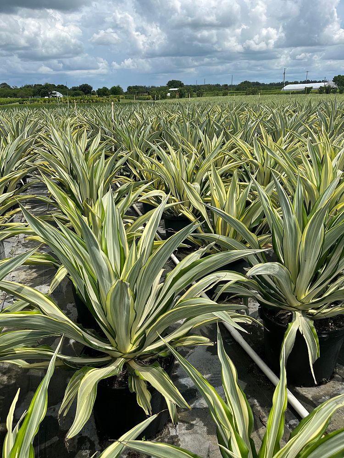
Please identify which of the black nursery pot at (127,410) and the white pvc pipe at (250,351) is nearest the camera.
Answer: the black nursery pot
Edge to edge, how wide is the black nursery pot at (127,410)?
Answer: about 26.2cm
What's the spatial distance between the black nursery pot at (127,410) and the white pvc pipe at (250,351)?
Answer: about 63.8cm
